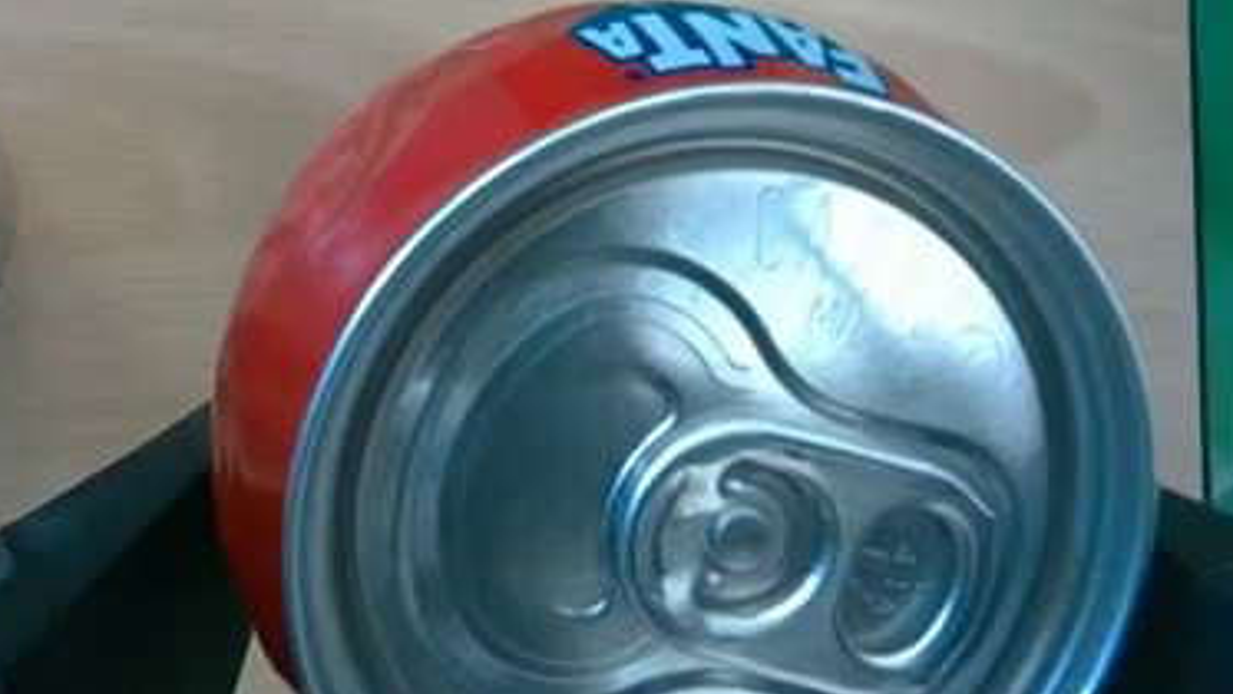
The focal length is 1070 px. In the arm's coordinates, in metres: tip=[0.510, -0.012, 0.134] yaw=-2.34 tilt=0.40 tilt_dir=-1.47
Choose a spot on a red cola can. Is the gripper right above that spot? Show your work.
Red cola can: pixel (685, 444)
Spot straight below the gripper: (600, 443)
Error right in the image ≈ -0.008 m (measured parallel to the ground, though from here the point appears right of the landing spot)
Error up in the image ≈ 0.008 m
Image right, in the arm's axes = (cos(yaw), sin(yaw)) = (cos(-2.34), sin(-2.34)) = (-0.696, -0.718)
Image up, in the arm's axes = (-sin(yaw), cos(yaw)) = (0.718, -0.696)
Move = error right × image right + error up × image up = -0.008 × (-0.696, -0.718) + 0.008 × (0.718, -0.696) = (0.011, 0.000) m
Goal = tip + move = (0.510, -0.012) + (0.011, 0.000) = (0.521, -0.012) m
Length of the move = √(0.011² + 0.000²) = 0.011 m
Lined up (within 0.02 m)? 0.011 < 0.02, so yes
